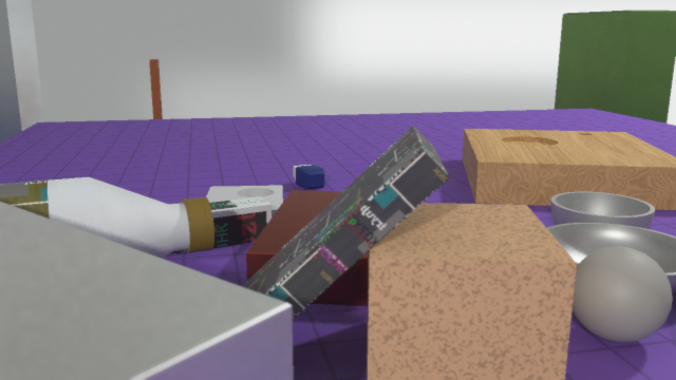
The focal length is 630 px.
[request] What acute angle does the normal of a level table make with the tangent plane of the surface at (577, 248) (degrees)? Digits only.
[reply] 50
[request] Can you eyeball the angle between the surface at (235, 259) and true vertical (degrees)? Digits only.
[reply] 90
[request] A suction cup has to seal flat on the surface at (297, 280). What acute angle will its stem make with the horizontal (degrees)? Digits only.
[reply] 0
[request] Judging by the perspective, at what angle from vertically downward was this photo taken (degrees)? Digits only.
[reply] 76
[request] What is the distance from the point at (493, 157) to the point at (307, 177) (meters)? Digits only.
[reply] 0.160
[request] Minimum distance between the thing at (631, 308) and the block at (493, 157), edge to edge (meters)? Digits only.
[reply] 0.208
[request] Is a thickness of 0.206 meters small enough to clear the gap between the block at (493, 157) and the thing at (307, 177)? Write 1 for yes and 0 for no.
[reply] 0
